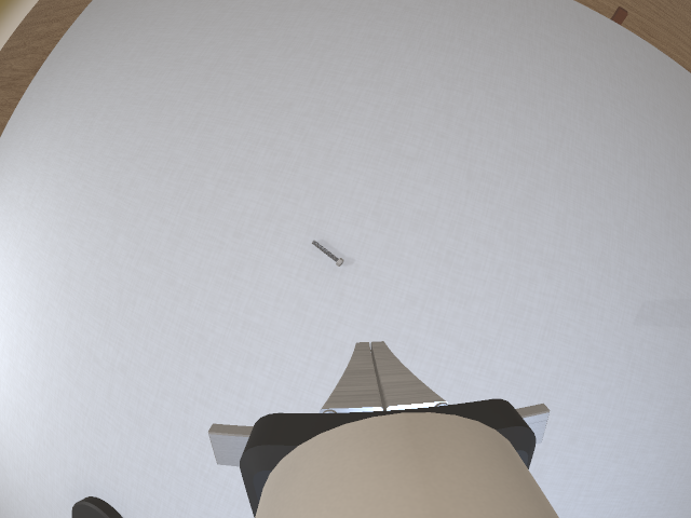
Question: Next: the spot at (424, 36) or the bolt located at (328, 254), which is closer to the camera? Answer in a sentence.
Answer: The bolt located at (328, 254) is closer.

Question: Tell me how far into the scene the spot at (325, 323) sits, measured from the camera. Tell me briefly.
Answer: Depth: 28.5 cm.

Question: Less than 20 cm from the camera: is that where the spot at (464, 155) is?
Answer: no

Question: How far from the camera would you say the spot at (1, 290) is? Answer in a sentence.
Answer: Its depth is about 32.0 cm.

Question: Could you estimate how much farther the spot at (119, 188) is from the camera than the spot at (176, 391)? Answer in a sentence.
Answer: It's 4.5 cm deeper.

